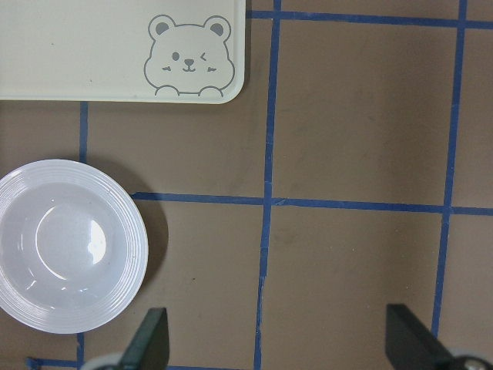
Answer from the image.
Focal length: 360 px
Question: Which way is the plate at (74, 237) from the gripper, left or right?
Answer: left

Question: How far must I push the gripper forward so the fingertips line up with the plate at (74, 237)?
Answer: 31.5 cm

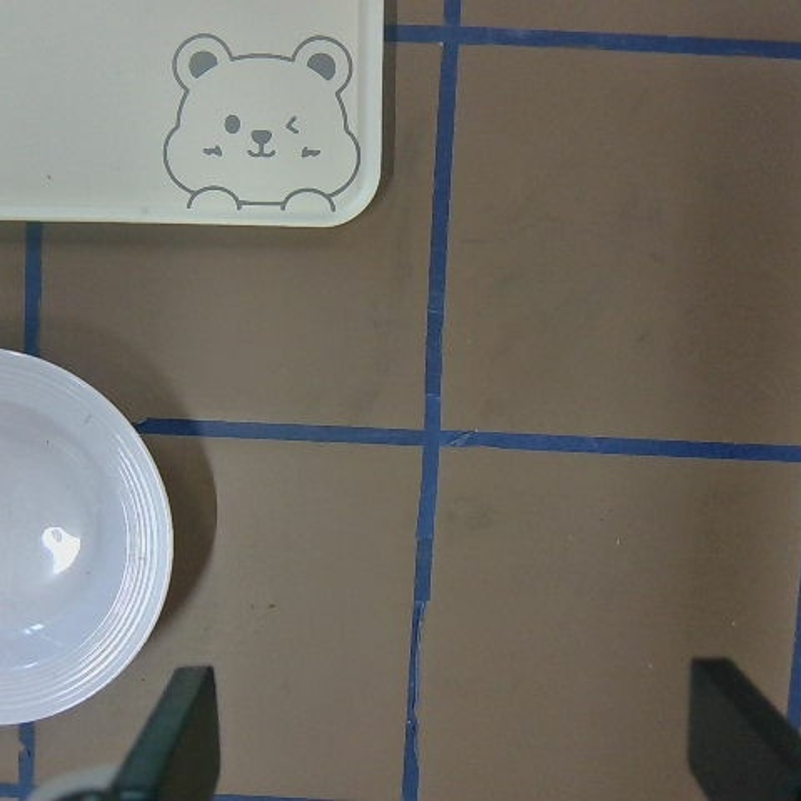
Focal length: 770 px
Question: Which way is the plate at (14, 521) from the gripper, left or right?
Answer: left

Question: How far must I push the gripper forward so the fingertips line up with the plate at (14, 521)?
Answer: 31.4 cm

